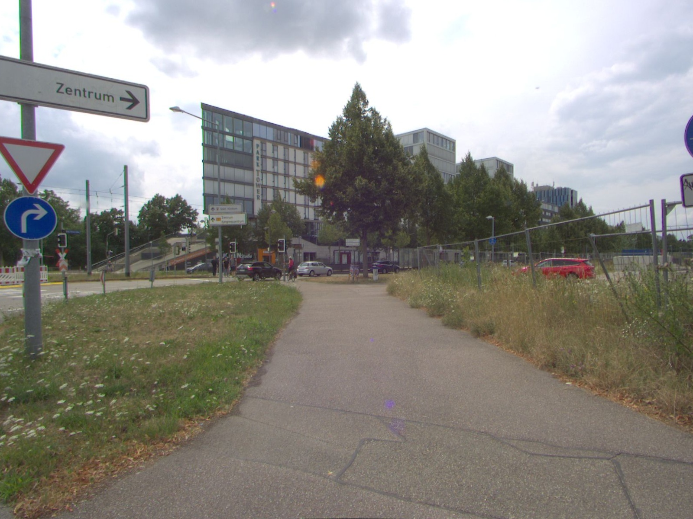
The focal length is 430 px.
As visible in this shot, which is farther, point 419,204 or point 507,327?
point 419,204

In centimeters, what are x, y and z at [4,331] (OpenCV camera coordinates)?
(-640, 130, 795)

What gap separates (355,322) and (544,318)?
4.54 metres

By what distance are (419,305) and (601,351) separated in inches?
302

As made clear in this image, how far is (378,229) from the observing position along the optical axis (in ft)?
105

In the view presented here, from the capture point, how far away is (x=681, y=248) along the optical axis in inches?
191

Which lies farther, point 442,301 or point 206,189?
point 206,189

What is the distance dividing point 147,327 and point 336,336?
155 inches

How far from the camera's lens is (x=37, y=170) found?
605cm

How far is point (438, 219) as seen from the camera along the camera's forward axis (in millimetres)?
41982

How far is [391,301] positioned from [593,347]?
33.3 feet

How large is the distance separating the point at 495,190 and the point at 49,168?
1796 inches

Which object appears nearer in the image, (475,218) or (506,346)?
(506,346)

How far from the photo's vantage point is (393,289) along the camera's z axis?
1756cm

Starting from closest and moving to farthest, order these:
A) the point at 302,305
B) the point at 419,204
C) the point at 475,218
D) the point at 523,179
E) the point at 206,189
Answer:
1. the point at 302,305
2. the point at 419,204
3. the point at 475,218
4. the point at 523,179
5. the point at 206,189

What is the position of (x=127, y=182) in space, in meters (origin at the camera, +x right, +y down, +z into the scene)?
(-17.46, -5.89, 34.15)

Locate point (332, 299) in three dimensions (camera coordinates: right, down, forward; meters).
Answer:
(-0.53, 1.48, 16.13)

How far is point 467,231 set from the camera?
46.8m

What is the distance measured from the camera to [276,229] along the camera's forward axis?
2332 inches

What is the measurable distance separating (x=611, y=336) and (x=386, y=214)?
29.6 meters

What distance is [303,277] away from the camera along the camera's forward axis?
35.7 meters

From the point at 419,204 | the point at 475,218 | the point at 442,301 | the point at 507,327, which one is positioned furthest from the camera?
the point at 475,218

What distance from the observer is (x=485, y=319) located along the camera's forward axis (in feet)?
26.2
